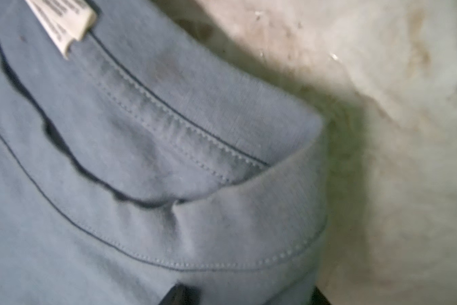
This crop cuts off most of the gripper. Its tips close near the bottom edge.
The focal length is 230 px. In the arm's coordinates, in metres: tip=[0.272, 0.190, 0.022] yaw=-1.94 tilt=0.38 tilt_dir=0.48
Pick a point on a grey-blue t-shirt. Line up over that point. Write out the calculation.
Grey-blue t-shirt: pixel (123, 171)
Where the gripper would land: (246, 297)
Error right in the picture ≈ -0.045 m
Error up in the picture ≈ 0.050 m
Picture right, in the arm's axes = (cos(yaw), sin(yaw)) = (cos(-1.94), sin(-1.94)) = (-0.361, -0.933)
Picture up, in the arm's axes = (-sin(yaw), cos(yaw)) = (0.933, -0.361)
Move = error right * picture right + error up * picture up = -0.045 * (-0.361, -0.933) + 0.050 * (0.933, -0.361) = (0.063, 0.024) m
New position = tip + move = (0.272, 0.190) + (0.063, 0.024) = (0.335, 0.214) m
Distance to move = sqrt(0.063^2 + 0.024^2) = 0.067 m
Lined up before moving (within 0.02 m)? 0.067 >= 0.02, so no
